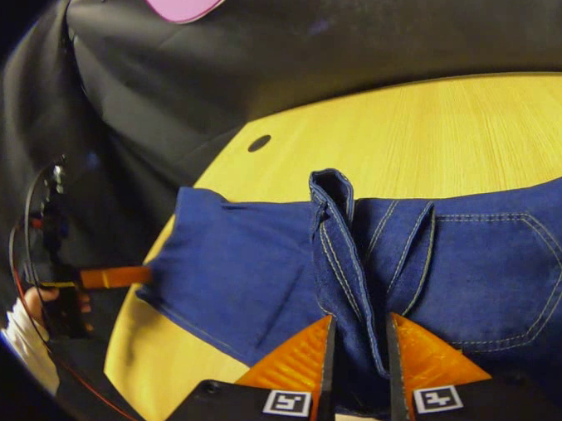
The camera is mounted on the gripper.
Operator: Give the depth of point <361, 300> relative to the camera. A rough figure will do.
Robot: 14 cm
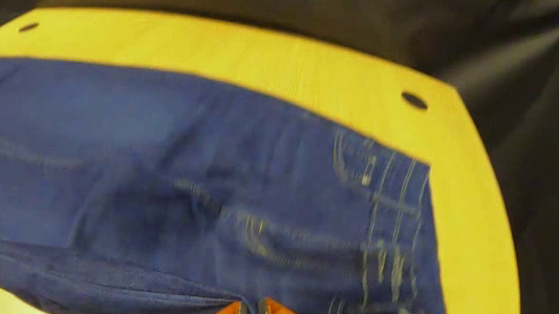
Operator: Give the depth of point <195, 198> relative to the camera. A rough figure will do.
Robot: 25 cm
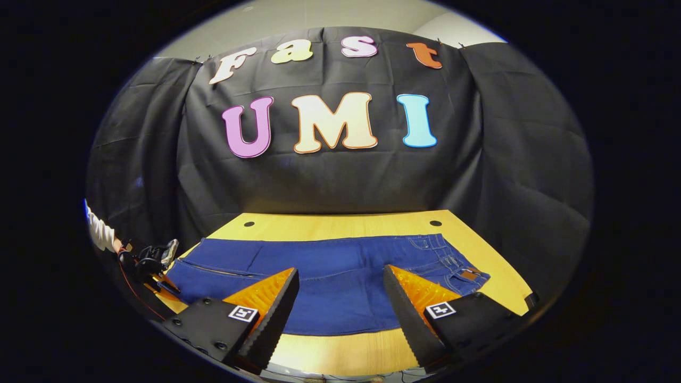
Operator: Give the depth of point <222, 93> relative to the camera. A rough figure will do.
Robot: 58 cm
